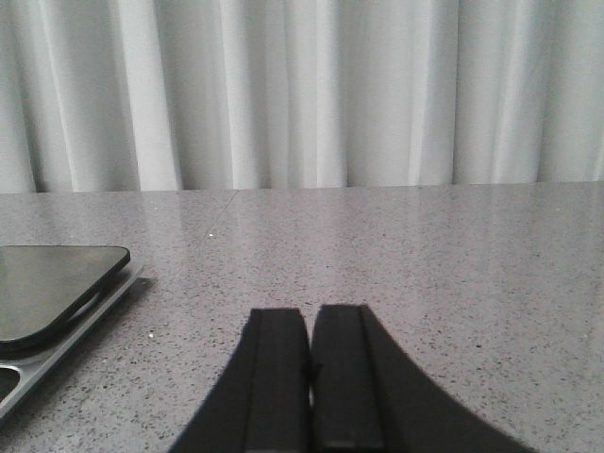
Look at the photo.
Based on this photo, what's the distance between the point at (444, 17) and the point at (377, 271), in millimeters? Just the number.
407
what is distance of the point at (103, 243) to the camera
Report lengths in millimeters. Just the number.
514
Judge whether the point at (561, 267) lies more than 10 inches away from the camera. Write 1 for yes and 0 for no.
1
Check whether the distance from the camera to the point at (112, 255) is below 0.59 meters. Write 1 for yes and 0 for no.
1
